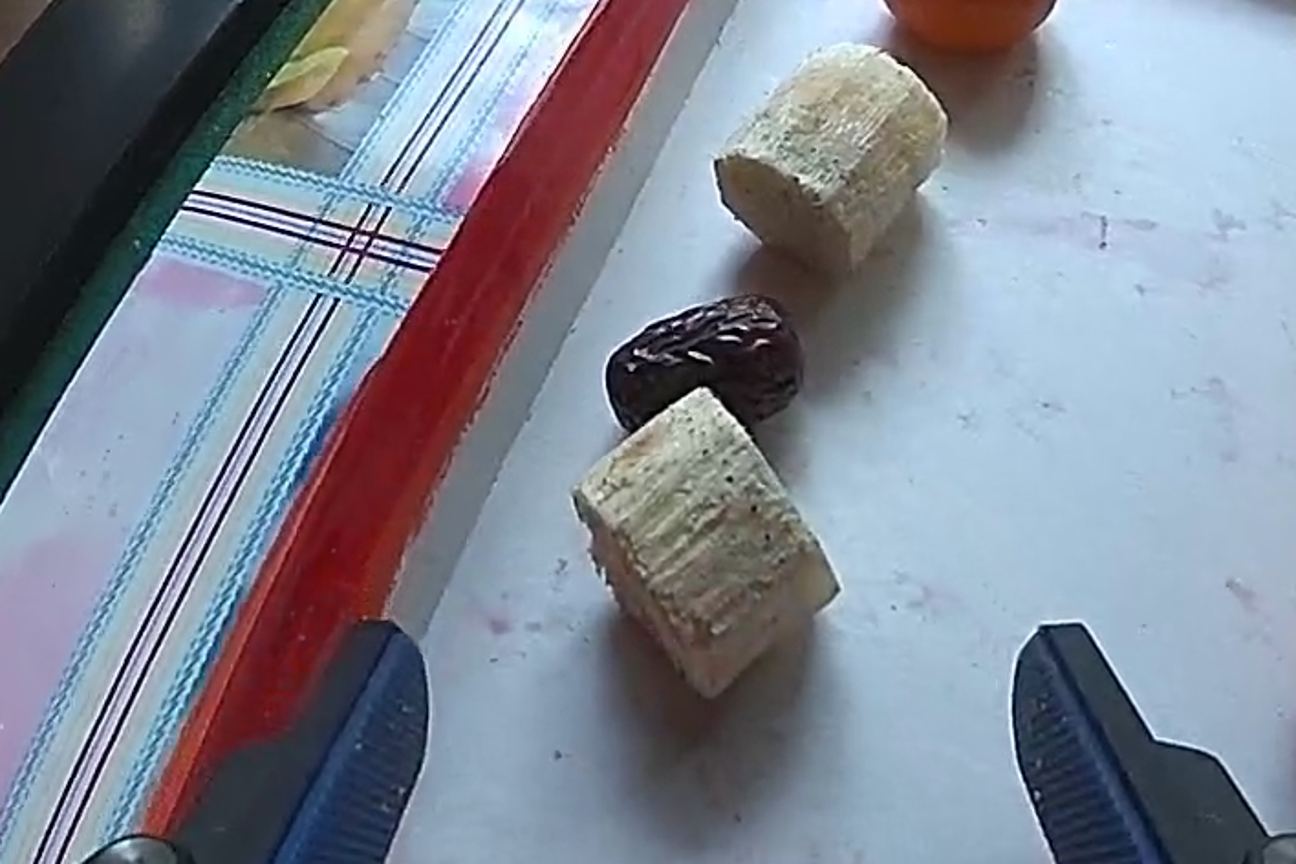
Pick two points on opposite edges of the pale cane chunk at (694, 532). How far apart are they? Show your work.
Physical size ≈ 3.0 cm
Edge pixels: (622, 443), (781, 639)
Size in pixels = √((781 - 622)² + (639 - 443)²) = 252 px
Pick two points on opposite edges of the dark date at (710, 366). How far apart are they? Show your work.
Physical size ≈ 2.7 cm
Edge pixels: (607, 384), (800, 351)
Size in pixels = √((800 - 607)² + (384 - 351)²) = 196 px
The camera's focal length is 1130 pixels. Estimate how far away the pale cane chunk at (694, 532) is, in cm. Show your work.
Depth = focal length · physical size / size in pixels = 1130 · 3.0 / 252 = 13.5 cm
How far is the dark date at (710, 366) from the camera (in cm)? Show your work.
Depth = focal length · physical size / size in pixels = 1130 · 2.7 / 196 = 15.6 cm
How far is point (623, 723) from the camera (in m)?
0.14
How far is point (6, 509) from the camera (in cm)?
16.6
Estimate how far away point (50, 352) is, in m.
0.18
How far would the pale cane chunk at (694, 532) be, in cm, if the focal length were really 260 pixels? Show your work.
Depth = focal length · physical size / size in pixels = 260 · 3.0 / 252 = 3.1 cm
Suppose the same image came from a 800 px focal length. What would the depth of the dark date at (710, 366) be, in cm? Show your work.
Depth = focal length · physical size / size in pixels = 800 · 2.7 / 196 = 11.0 cm
